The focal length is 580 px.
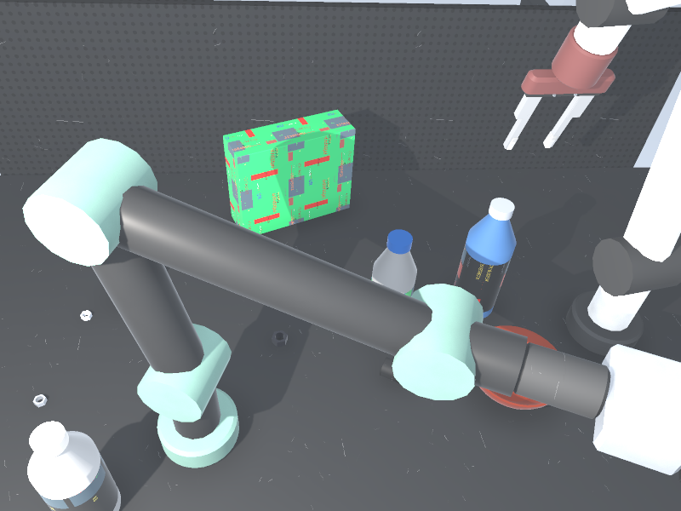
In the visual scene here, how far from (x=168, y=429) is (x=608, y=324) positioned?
588 millimetres

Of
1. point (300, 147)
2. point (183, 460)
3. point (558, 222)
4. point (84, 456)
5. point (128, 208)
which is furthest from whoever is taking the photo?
point (558, 222)

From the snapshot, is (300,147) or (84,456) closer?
(84,456)

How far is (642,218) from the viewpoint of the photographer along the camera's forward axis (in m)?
0.690

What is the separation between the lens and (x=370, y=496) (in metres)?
0.656

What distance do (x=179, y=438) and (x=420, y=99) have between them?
0.726 meters

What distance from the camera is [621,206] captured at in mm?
1053

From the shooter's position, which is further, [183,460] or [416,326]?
[183,460]

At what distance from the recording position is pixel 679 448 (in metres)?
0.428

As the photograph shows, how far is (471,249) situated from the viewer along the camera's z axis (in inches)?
30.40

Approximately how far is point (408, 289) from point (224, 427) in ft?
0.906

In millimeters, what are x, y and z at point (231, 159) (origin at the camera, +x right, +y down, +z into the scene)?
(-161, -142, 862)

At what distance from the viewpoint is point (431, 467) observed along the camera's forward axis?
685 mm

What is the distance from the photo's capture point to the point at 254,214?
918 millimetres

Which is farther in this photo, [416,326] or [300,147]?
[300,147]

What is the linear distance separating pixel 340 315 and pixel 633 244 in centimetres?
43.5

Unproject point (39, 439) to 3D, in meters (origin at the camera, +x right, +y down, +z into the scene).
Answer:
(-0.270, 0.165, 0.520)

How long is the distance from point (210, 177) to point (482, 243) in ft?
1.740

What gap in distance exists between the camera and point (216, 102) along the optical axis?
1.041 metres

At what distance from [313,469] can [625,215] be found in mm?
722

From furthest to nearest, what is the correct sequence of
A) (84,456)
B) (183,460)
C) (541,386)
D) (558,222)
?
(558,222), (183,460), (84,456), (541,386)

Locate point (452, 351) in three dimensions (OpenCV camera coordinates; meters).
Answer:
(0.090, 0.077, 0.468)

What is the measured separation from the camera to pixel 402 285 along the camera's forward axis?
2.361 feet
